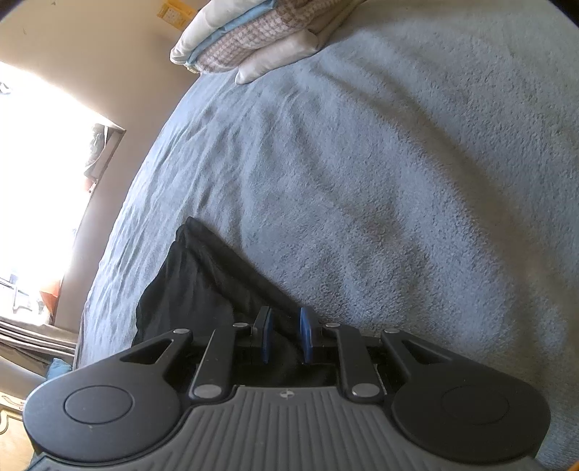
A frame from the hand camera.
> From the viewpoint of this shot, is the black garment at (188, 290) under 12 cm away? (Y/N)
N
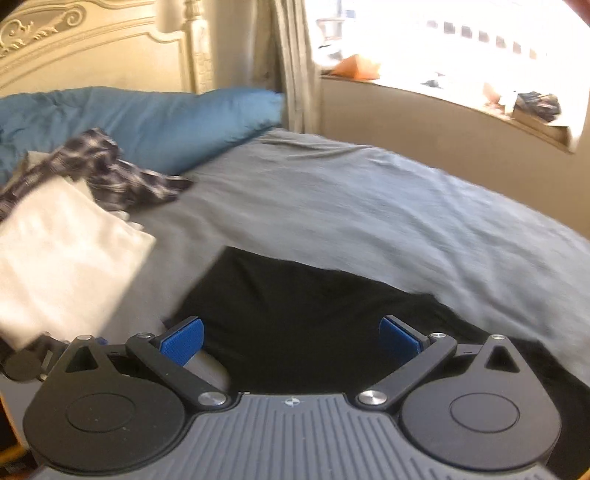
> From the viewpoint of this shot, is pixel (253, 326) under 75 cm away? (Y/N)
Y
